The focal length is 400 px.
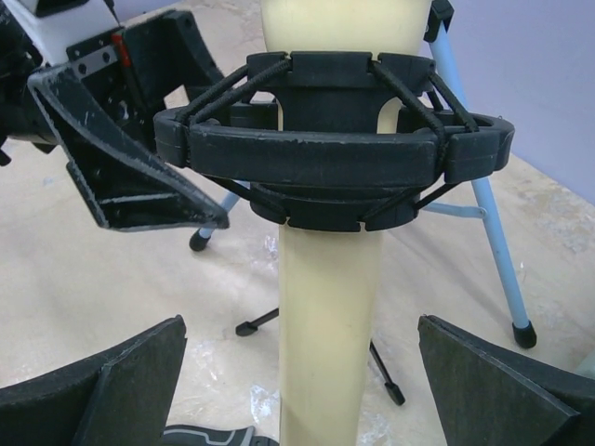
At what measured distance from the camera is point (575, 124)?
465mm

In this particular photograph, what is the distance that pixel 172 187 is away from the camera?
0.236 m

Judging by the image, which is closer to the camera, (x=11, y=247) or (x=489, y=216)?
(x=489, y=216)

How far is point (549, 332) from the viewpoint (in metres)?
0.397

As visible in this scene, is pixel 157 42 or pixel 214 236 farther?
pixel 214 236

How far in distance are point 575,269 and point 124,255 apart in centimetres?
51.5

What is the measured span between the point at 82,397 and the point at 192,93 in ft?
0.868

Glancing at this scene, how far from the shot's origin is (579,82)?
438 millimetres

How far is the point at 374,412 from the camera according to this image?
0.362 metres

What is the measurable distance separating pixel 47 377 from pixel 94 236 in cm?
45.1

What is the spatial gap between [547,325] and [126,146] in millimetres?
418

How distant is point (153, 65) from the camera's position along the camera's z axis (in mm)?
278

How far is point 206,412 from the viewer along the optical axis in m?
0.368

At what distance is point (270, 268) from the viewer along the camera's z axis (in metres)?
0.455

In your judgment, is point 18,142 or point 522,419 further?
point 18,142

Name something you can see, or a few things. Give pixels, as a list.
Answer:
- black shock mount (334, 157)

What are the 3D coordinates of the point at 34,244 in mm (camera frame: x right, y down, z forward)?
(-317, 26, 490)

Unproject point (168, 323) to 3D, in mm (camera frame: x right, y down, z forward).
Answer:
(-41, 32, 129)
